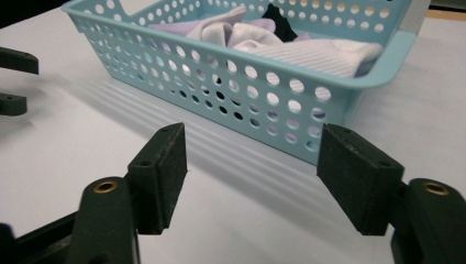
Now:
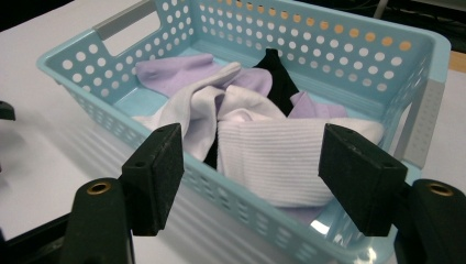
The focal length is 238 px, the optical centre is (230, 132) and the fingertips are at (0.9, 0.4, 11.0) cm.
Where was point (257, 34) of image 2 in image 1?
out of view
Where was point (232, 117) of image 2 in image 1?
[240, 48]
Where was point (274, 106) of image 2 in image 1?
[278, 39]
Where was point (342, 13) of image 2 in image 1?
out of view
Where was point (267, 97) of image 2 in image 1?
[271, 33]
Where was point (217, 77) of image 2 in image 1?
[224, 16]
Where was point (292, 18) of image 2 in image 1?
out of view
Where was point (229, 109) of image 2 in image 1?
[237, 41]
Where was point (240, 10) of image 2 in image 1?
out of view
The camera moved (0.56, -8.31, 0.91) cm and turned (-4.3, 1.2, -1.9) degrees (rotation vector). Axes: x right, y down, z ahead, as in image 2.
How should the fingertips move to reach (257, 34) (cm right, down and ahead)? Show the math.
Same point in image 1: out of view, so can't triangulate
Estimated depth ≈ 29.4 cm
Right of the camera = (x - centre x) * depth / focal length = (257 - 230) * 29.4 / 238 = 3.3 cm
Down from the camera = (y - centre y) * depth / focal length = (34 - 132) * 29.4 / 238 = -12.1 cm
From the fingertips = (right, down, depth) - fingertips = (3.3, -12.1, 29.4) - (0.9, 0.4, 11.0) = (2.4, -12.5, 18.4) cm
Between the fingers? no
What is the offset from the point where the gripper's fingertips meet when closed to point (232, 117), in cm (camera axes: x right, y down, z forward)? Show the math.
Same point in image 1: (240, 48)
Lens distortion: small
Corrected for the turn = (240, 48) rotated by (4.3, -1.2, 1.9) degrees = (238, 28)
Shift in y = 28 - 117 = -89 px
Pixels from centre = 28 - 132 = -104 px
Depth = (focal length * move down - pixels from centre * move ahead) / shift = (238 * (-8.31) - (-104) * 0.91) / (-89) = (-1977.78 - (-94.64)) / (-89) = -1883.14 / (-89) = 21.2 cm
Right of the camera = (x - centre x) * depth / focal length = (232 - 230) * 21.2 / 238 = 0.2 cm
Down from the camera = (y - centre y) * depth / focal length = (117 - 132) * 21.2 / 238 = -1.3 cm
From the fingertips = (right, down, depth) - fingertips = (0.2, -1.3, 21.2) - (0.9, 0.4, 11.0) = (-0.7, -1.7, 10.2) cm
Between the fingers? no
